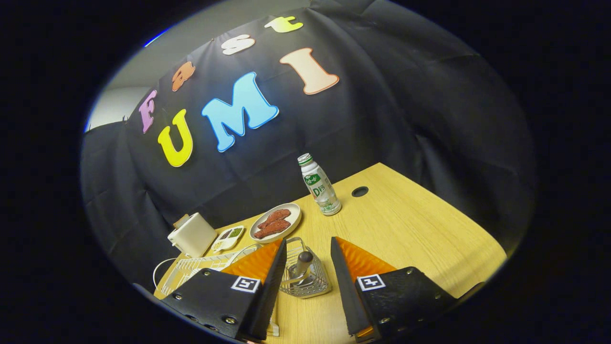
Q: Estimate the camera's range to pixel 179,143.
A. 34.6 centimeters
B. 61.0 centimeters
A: B
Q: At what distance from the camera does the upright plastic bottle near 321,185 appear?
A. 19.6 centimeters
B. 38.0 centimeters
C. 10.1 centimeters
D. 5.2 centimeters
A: B
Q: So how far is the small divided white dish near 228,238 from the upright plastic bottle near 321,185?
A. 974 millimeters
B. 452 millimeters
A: B
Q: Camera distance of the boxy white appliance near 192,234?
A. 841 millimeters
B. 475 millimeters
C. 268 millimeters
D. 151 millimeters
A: B
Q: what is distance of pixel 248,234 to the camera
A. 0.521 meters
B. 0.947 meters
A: A
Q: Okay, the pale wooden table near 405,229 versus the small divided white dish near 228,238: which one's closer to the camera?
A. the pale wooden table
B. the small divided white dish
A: A
